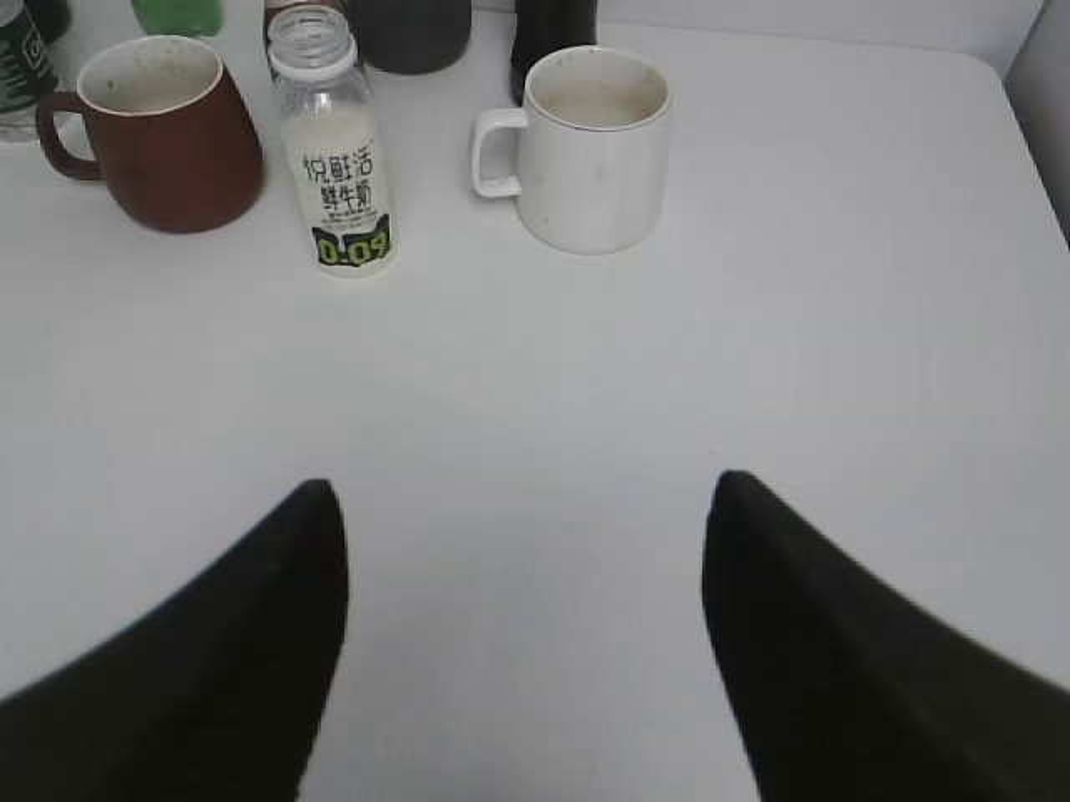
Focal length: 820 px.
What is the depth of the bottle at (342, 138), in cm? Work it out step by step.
Actual size: about 4.6 cm
Endpoints: (284, 149), (376, 133)
Apparent size = sqrt((376 - 284)^2 + (149 - 133)^2) = 93 px
Depth = focal length * actual size / apparent size = 820 * 4.6 / 93 = 40.6 cm
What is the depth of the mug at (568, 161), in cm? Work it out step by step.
Actual size: about 11.5 cm
Endpoints: (560, 250), (580, 45)
Apparent size = sqrt((580 - 560)^2 + (250 - 45)^2) = 206 px
Depth = focal length * actual size / apparent size = 820 * 11.5 / 206 = 45.8 cm
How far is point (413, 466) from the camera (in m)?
0.391
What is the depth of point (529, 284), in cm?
46.8
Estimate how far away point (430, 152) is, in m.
0.541
